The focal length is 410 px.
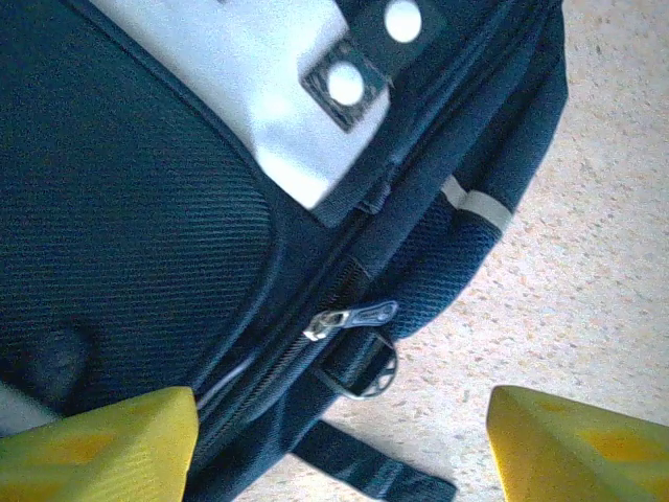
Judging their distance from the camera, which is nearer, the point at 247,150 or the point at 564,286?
the point at 247,150

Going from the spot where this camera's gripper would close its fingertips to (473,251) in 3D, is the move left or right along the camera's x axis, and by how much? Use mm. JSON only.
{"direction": "right", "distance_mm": 61}

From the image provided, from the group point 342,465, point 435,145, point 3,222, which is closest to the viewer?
point 3,222

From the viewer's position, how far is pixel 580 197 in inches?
10.54

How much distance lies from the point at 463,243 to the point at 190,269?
4.62 inches

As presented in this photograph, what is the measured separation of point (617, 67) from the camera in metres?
0.272

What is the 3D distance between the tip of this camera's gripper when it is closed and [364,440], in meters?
0.159

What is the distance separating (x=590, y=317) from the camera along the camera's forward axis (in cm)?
27.4

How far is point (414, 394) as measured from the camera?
0.241m

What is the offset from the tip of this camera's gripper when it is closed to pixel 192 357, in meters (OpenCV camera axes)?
(-0.053, 0.002, 0.054)

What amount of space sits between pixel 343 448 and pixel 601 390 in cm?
18.6

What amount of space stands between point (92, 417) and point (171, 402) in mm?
14

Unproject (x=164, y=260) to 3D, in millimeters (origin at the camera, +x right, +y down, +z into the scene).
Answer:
(-60, 2, 142)

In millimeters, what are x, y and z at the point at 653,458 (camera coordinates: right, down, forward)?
(49, 31, 62)

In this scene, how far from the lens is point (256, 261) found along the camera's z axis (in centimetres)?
15.2

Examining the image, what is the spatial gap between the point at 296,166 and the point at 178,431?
0.101 metres

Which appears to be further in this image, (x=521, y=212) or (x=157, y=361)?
(x=521, y=212)

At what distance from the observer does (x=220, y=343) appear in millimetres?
149

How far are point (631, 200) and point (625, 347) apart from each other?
0.337 feet

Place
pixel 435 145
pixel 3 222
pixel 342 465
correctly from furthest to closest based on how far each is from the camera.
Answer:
pixel 342 465 > pixel 435 145 > pixel 3 222

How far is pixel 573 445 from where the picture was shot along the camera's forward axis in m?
0.064

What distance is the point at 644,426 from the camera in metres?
0.069

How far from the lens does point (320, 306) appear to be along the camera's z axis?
16.6 cm

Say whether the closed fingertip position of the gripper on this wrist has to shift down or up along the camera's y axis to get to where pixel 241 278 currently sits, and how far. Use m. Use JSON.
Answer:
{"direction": "up", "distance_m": 0.026}

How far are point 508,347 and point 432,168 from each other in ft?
0.462

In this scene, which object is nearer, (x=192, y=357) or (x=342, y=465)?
(x=192, y=357)

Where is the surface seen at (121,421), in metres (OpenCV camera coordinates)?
(-0.039, 0.030, 0.073)
